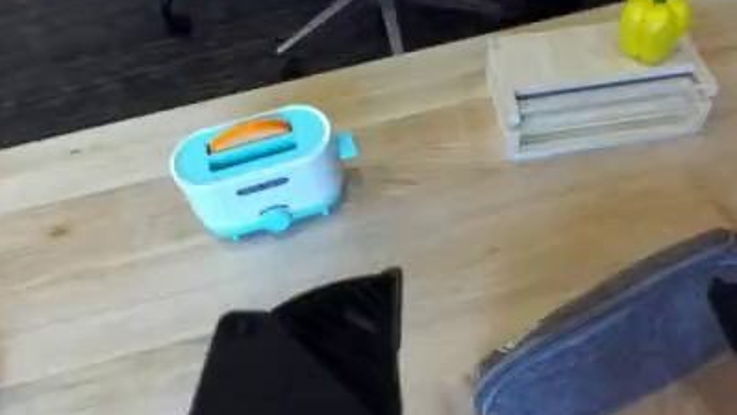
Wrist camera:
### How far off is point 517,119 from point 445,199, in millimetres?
About 98 millimetres, straight-line.

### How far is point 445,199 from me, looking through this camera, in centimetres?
About 62.2 centimetres from the camera.

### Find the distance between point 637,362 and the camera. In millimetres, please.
About 458 millimetres from the camera.

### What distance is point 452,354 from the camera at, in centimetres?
54.1 centimetres, roughly.

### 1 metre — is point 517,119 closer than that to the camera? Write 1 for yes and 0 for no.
1

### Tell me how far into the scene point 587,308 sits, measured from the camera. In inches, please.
17.9 inches.

